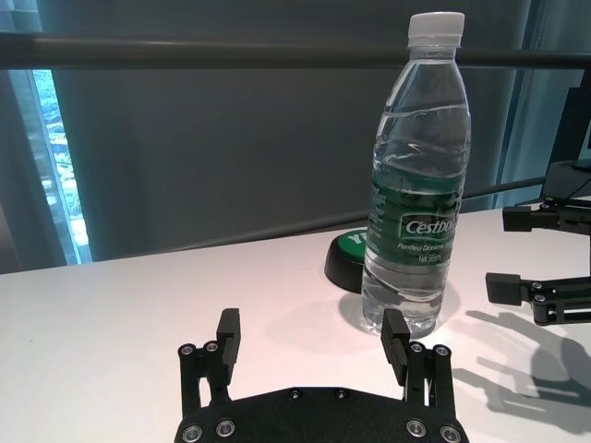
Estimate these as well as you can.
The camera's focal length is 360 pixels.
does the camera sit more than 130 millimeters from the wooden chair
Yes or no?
This photo doesn't show any wooden chair.
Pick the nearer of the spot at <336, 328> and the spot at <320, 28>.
Going with the spot at <336, 328>.
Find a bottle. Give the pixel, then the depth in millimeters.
<417, 185>, 233 millimeters
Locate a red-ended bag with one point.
I'd need a view that shows the red-ended bag, and this one doesn't.
